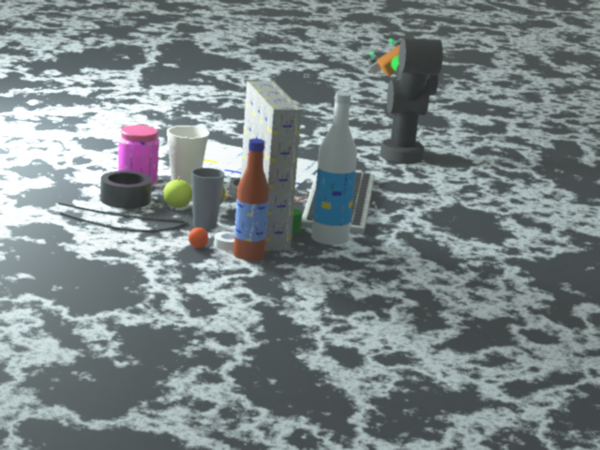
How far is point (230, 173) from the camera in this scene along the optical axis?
3176 mm

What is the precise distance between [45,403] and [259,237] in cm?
69.8

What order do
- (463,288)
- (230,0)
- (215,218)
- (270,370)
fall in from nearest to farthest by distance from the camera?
(270,370)
(463,288)
(215,218)
(230,0)

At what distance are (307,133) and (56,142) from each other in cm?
62.5

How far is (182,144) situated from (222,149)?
0.306 metres

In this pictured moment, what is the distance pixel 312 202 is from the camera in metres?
2.993

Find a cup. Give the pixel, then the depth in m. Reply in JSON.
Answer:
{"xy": [206, 196], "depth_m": 2.805}

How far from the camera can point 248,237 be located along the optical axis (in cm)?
268.5

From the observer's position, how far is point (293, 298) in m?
2.550

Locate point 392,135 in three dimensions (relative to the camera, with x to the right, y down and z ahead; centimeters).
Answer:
(21.9, -21.3, 335.6)

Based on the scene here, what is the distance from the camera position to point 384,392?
7.321 ft

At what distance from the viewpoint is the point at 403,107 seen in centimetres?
330.4

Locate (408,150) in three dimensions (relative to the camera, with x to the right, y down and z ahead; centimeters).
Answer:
(25.5, -17.6, 333.1)

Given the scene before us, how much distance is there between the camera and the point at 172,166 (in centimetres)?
307.9

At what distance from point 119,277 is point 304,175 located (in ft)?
2.427

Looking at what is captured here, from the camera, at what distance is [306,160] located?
3309mm

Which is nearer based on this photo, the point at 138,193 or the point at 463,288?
the point at 463,288

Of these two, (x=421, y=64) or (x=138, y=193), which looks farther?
(x=421, y=64)
